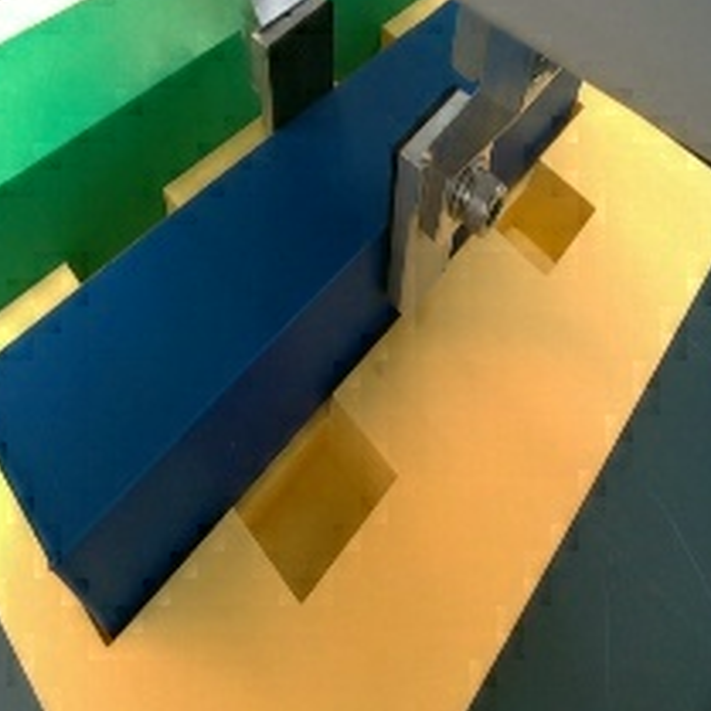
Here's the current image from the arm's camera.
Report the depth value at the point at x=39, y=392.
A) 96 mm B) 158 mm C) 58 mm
A
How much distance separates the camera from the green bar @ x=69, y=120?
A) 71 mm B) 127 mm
B
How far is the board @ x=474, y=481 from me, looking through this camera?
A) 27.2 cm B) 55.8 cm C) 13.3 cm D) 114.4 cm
C
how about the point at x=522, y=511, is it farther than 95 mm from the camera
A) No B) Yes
B
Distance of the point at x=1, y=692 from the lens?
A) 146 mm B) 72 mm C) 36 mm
A
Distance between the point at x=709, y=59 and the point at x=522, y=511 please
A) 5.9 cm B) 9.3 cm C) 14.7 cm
B
